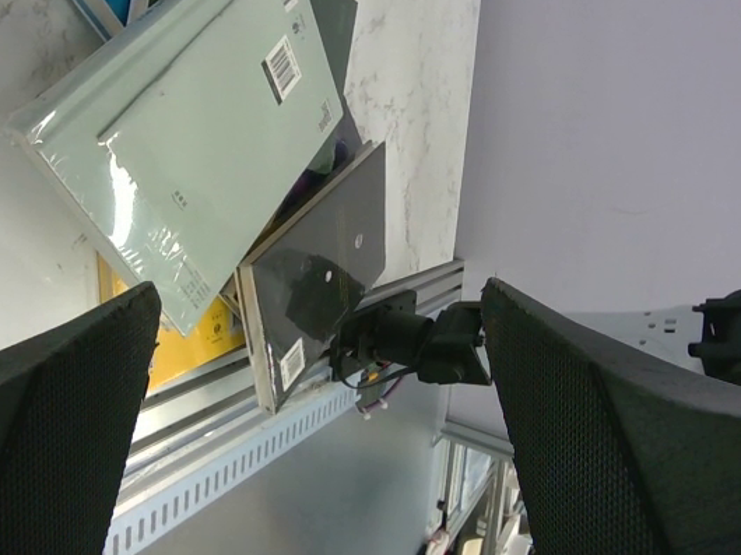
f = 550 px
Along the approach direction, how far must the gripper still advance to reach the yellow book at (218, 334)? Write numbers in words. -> Five inches
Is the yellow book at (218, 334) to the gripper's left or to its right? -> Left
